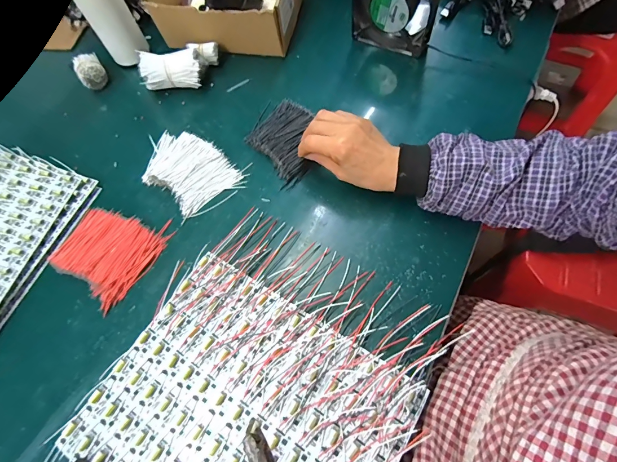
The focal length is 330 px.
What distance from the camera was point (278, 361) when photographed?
344mm

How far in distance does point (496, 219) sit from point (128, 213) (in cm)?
45.4

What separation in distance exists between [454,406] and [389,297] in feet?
0.413

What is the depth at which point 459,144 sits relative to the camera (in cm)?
35.7

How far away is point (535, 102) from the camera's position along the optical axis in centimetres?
54.2

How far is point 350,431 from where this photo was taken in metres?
0.313

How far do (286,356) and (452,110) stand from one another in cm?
40.2

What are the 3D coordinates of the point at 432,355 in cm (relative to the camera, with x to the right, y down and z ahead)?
(12.4, 12.4, 32.6)

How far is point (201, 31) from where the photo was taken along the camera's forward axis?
528 mm

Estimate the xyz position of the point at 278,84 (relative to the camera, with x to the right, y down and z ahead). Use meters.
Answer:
(-0.048, -0.236, 0.527)

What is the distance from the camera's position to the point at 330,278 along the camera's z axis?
382mm

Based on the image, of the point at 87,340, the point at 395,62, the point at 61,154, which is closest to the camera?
the point at 87,340

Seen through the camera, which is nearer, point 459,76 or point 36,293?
point 36,293

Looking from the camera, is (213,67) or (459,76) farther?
(213,67)

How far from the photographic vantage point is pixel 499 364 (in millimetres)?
345

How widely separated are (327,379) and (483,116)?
40.5 centimetres

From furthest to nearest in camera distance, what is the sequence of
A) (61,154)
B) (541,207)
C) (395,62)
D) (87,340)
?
(395,62)
(61,154)
(87,340)
(541,207)

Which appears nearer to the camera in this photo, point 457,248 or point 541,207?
point 541,207

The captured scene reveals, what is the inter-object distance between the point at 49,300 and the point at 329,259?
0.337 metres

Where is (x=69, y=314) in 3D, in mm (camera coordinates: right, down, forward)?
(-278, 97, 382)

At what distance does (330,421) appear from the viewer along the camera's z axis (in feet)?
1.040

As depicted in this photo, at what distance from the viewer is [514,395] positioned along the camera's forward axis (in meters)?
0.307

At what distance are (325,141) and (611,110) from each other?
157.6cm
